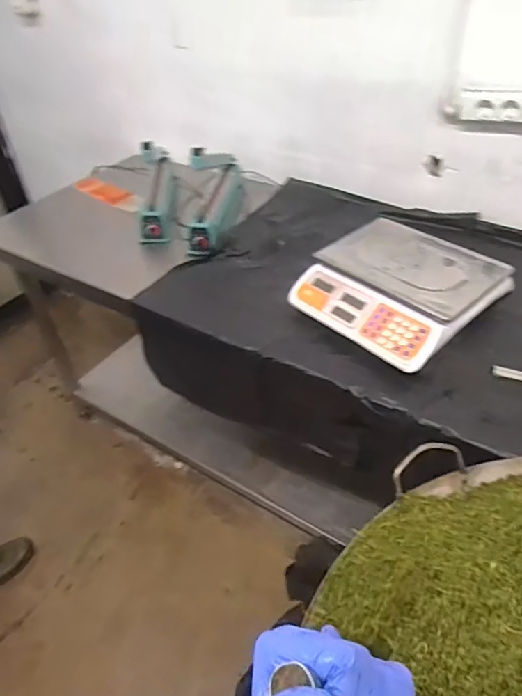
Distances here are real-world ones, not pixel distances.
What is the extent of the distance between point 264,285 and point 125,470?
1.069 meters

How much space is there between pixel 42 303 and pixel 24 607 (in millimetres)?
999

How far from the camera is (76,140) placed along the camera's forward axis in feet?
6.832

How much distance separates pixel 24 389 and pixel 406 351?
180.6 centimetres

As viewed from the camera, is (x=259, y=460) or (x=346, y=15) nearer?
(x=346, y=15)

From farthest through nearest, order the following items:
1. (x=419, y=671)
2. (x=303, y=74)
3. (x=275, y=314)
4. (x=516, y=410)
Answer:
(x=303, y=74) → (x=275, y=314) → (x=516, y=410) → (x=419, y=671)

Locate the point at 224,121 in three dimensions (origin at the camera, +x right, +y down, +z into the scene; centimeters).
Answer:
(-11.7, -72.4, 156.9)

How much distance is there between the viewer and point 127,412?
1834 millimetres

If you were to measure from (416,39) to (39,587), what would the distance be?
1.810 m

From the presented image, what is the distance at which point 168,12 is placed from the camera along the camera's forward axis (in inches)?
59.92

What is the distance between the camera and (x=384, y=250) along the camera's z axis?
1.045m

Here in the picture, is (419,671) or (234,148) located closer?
(419,671)

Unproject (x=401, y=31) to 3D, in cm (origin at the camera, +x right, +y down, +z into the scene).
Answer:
(33.7, -75.9, 117.8)

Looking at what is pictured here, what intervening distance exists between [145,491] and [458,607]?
1407 mm

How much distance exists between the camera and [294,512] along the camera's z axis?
1528 millimetres

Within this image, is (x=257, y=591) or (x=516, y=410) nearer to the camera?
(x=516, y=410)

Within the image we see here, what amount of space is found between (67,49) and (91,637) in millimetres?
2038

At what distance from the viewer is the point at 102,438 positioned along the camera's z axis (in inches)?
77.20

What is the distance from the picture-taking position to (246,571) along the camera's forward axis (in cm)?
154.6

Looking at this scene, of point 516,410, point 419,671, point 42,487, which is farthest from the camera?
point 42,487

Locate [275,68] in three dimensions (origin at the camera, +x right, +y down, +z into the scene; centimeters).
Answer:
(4.3, -80.3, 140.9)

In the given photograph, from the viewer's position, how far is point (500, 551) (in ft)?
1.852

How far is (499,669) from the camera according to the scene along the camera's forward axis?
432 mm
